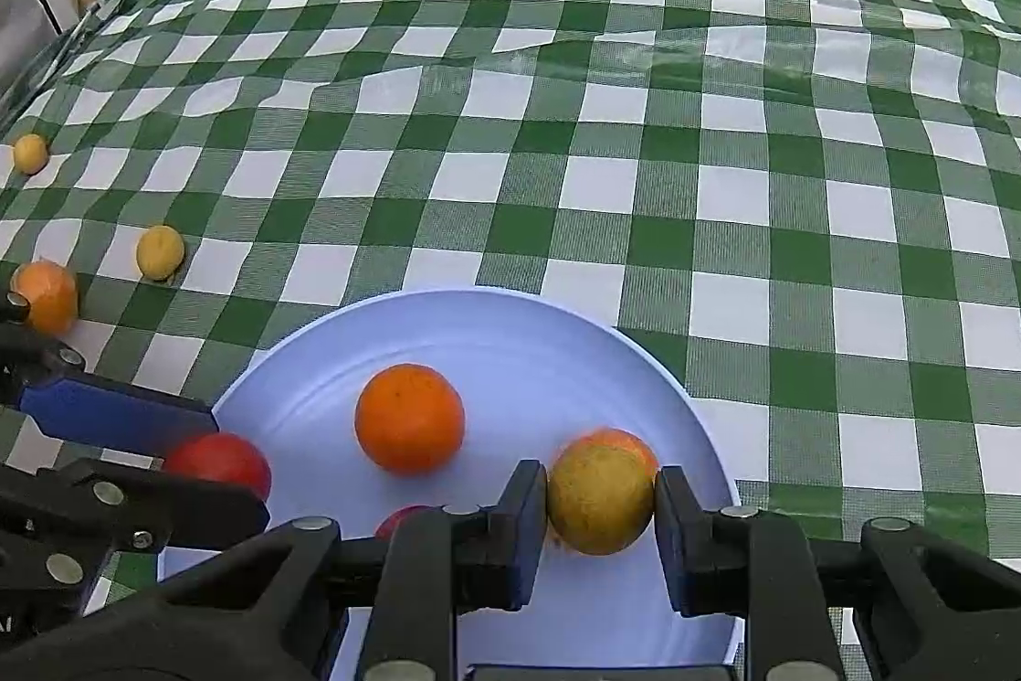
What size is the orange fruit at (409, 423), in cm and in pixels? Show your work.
True size ≈ 3.8 cm
Edges: (409, 364), (409, 474)
Size in the image = 474 - 364 = 110 px
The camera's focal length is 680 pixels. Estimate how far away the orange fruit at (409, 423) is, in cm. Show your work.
Depth = focal length × true size / size in the image = 680 × 3.8 / 110 = 23.5 cm
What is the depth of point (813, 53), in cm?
35.8
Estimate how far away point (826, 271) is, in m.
0.290
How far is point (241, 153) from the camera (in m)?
0.336
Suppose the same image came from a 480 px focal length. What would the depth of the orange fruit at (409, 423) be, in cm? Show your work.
Depth = focal length × true size / size in the image = 480 × 3.8 / 110 = 16.6 cm
